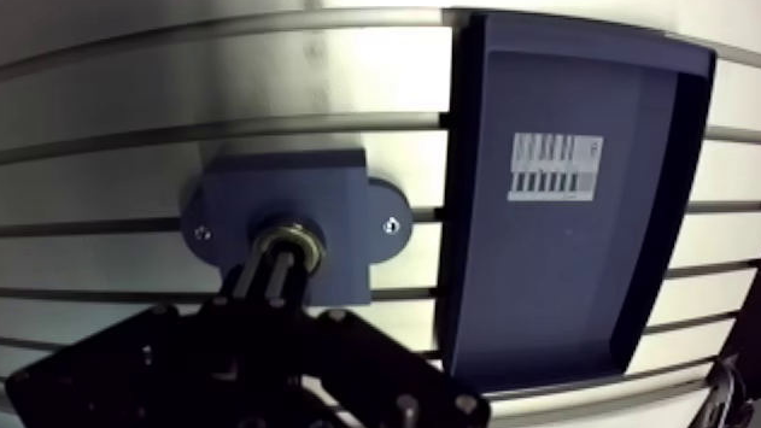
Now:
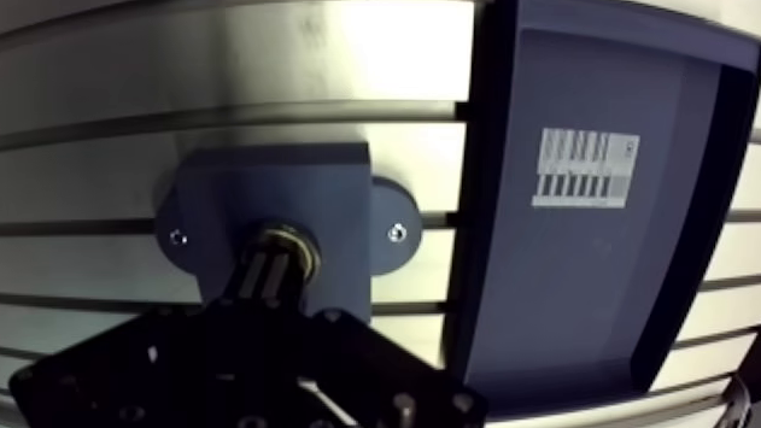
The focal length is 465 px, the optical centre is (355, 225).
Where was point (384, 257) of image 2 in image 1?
[380, 247]
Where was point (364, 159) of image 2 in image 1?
[362, 163]
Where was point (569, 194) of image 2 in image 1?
[541, 190]
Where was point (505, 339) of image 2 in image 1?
[491, 321]
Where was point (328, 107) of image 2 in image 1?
[331, 119]
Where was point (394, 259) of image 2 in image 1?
[390, 249]
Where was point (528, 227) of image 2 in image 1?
[506, 220]
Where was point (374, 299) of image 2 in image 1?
[373, 285]
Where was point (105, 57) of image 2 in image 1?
[136, 76]
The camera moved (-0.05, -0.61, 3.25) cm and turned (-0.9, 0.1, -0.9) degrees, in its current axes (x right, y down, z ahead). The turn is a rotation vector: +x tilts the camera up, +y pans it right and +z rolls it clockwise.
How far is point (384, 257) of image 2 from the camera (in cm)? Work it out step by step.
In image 1: (380, 247)
Lens distortion: small
Without the rotation = (380, 247) rotated by (0.9, -0.1, 0.9) degrees = (379, 240)
Shift in y = 240 - 257 = -17 px
Pixels from centre = 240 - 225 = 15 px
Depth = (focal length × move down - pixels from centre × move ahead) / shift = (465 × (-0.61) - 15 × 3.25) / (-17) = (-283.65 - 48.75) / (-17) = -332.4 / (-17) = 19.6 cm
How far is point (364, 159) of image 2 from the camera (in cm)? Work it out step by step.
In image 1: (362, 163)
Lens distortion: small
Without the rotation = (362, 163) rotated by (0.9, -0.1, 0.9) degrees = (362, 156)
Shift in y = 156 - 159 = -3 px, too small to triangulate
Estimated depth ≈ 16.9 cm
